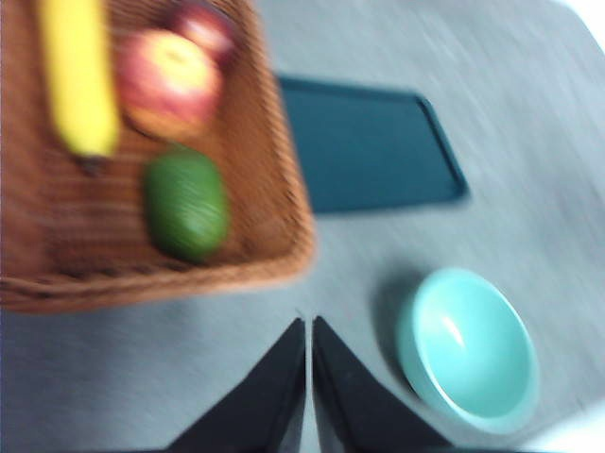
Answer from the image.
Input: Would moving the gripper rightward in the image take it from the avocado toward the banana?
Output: No
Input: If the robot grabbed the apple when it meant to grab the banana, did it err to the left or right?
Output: Right
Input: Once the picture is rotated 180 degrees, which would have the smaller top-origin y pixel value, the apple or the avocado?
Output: The avocado
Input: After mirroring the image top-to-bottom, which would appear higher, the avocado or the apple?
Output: The avocado
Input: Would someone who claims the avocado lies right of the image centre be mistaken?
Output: Yes
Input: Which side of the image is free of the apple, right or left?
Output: Right
